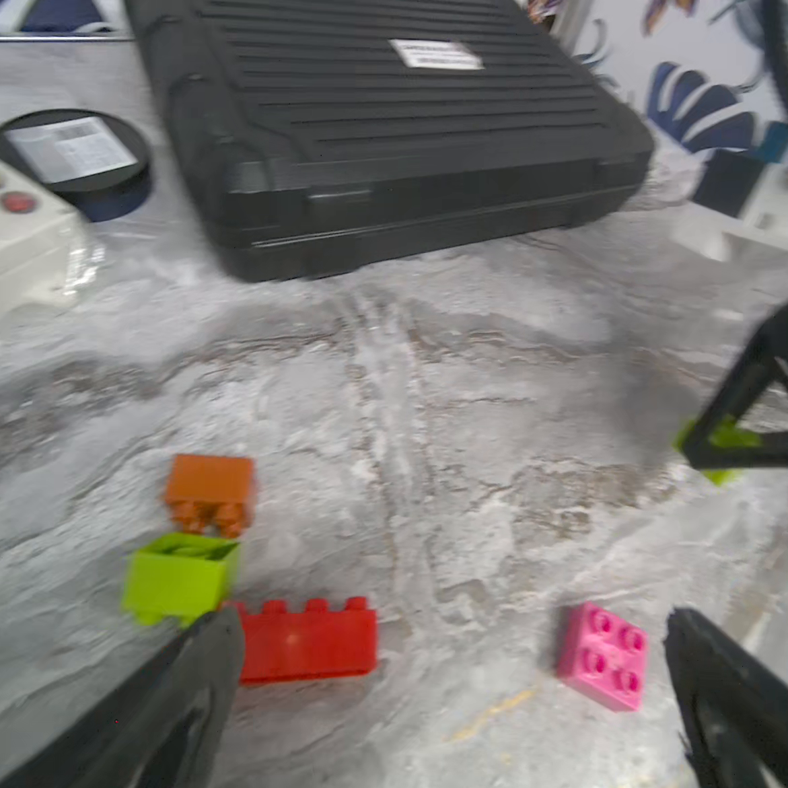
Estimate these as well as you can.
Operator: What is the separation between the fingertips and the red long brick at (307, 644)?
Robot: About 10.0 centimeters from the red long brick at (307, 644).
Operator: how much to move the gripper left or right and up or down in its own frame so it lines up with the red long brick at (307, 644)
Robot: The alignment correction needed for the red long brick at (307, 644) in the tool frame is 5.4 centimeters to the left and 7.0 centimeters down.
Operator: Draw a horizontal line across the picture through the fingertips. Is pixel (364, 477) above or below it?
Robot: In the picture, pixel (364, 477) is above the fingertips.
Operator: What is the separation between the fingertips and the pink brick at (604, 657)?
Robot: About 14.5 centimeters from the pink brick at (604, 657).
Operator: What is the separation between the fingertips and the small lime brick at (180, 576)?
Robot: About 12.7 centimeters from the small lime brick at (180, 576).
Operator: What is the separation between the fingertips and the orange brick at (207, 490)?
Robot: About 13.8 centimeters from the orange brick at (207, 490).
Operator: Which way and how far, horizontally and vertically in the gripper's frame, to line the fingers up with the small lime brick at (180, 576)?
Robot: To line the gripper up with the small lime brick at (180, 576) in its own frame, it should move 10.2 centimeters to the left and 4.9 centimeters down.
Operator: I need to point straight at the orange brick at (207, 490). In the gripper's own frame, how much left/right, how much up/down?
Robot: The in-plane displacement from the gripper axis to the orange brick at (207, 490) amounts to 10.2 centimeters to the left and 3.4 centimeters down.
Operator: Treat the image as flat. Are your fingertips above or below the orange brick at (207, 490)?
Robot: In the image, the fingertips are below the orange brick at (207, 490).
